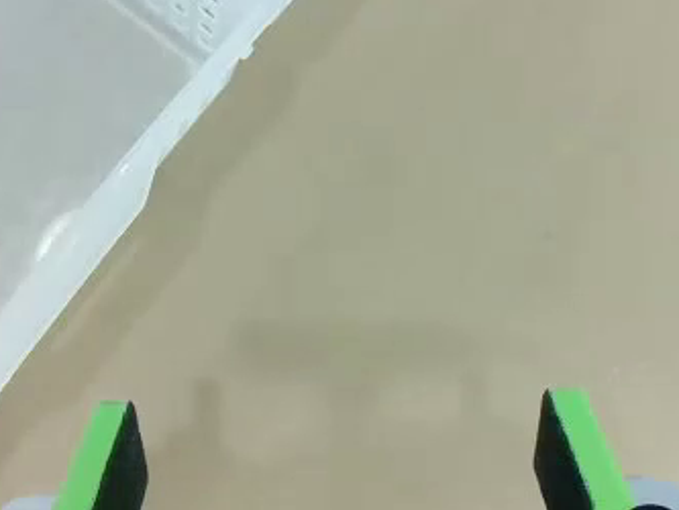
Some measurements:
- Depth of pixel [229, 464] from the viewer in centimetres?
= 25.5
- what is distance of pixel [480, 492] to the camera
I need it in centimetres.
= 27.0
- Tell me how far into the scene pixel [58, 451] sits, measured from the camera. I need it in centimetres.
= 24.5
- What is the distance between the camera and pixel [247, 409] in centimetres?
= 25.8
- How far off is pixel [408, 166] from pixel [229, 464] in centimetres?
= 12.7
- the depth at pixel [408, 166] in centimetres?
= 27.3
